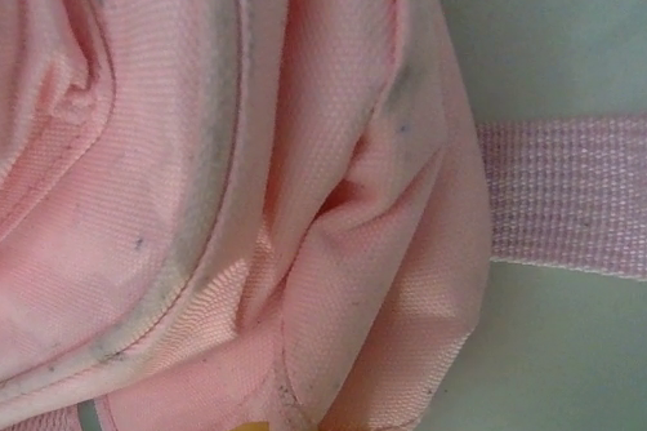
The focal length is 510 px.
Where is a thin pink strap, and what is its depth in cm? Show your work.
Position in the image: (588, 195)
Edge pixels: (584, 116), (584, 270)
Span in pixels = 270 - 116 = 154 px
Physical span ~ 2.6 cm
Distance = focal length * physical span / span in pixels = 510 * 2.6 / 154 = 8.6 cm
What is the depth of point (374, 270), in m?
0.075
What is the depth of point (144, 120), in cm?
7.9
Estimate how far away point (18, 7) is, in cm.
8.3
